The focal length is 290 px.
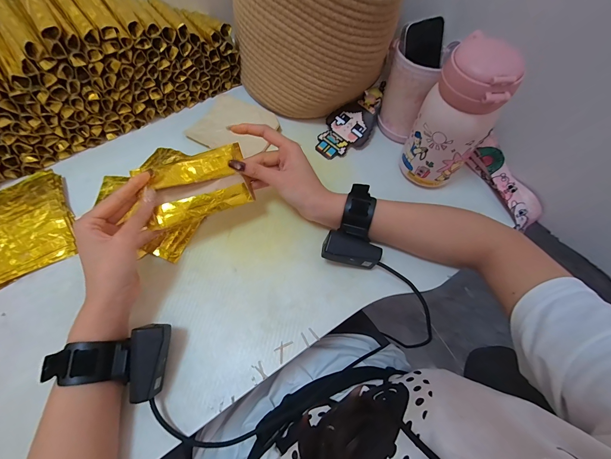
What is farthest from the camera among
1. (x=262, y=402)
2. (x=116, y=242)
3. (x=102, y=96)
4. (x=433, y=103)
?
(x=102, y=96)

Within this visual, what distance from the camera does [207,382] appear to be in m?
0.314

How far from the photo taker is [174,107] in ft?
1.584

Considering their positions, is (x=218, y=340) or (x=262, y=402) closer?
(x=218, y=340)

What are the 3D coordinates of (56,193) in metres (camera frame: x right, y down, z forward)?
(-0.342, -0.049, 0.393)

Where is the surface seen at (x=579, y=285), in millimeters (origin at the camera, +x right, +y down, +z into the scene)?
(254, 52, 265)

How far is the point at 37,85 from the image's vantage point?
1.181 ft

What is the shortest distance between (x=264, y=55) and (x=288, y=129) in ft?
0.361

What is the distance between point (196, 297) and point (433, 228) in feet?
0.979

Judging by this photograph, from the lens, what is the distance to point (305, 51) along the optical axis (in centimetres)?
38.0

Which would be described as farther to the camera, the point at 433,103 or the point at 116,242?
the point at 433,103

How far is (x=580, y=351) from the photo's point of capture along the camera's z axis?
22.6 centimetres

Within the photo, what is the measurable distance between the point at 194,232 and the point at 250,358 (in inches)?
7.16

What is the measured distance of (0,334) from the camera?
1.082 feet

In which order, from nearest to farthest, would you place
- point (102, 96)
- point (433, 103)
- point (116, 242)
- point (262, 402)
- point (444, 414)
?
point (444, 414), point (116, 242), point (433, 103), point (262, 402), point (102, 96)

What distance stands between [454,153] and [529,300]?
0.605 ft

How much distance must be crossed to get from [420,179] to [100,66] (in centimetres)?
46.5

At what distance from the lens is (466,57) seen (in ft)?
0.942

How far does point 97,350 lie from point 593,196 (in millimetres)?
546

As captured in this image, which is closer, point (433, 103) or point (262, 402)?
point (433, 103)

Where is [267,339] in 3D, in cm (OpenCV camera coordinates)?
(-4.4, 12.8, 33.4)

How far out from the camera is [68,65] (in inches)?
14.40

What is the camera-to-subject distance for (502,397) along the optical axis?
0.241 m
